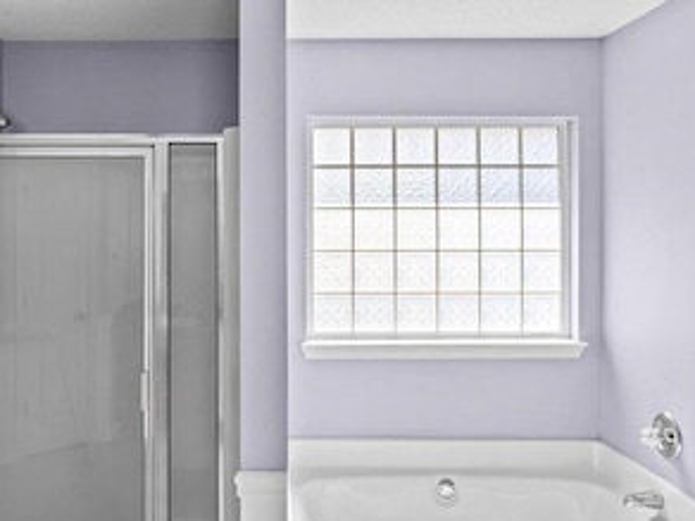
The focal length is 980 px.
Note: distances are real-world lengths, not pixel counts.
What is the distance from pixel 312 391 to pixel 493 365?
0.76 m

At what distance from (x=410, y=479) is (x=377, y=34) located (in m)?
1.79

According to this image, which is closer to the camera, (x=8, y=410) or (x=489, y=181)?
(x=8, y=410)

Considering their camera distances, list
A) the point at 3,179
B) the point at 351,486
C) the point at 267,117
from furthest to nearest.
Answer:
1. the point at 351,486
2. the point at 3,179
3. the point at 267,117

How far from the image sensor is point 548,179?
426 cm

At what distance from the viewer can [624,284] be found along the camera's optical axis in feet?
12.9

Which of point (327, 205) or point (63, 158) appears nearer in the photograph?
point (63, 158)

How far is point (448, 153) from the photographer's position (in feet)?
14.0

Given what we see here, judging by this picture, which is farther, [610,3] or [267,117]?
[610,3]

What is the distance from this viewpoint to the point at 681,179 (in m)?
3.38

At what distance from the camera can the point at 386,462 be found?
4091 mm

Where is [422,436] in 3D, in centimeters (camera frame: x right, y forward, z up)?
(30, 413, -72)

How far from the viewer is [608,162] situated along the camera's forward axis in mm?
4112

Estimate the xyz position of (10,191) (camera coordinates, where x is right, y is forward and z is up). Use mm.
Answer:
(-1154, 3280, 236)

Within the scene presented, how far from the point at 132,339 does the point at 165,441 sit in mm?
366

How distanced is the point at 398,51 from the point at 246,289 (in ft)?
6.45

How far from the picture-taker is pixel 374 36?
13.2ft

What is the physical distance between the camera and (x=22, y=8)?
12.1 ft

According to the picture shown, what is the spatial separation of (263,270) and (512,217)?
2071 millimetres

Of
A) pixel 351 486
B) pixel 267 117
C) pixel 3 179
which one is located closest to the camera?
pixel 267 117

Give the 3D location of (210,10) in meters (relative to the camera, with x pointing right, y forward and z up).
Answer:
(-0.54, 3.80, 0.98)

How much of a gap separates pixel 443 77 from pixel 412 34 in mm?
236

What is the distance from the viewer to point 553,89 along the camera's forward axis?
13.6 ft
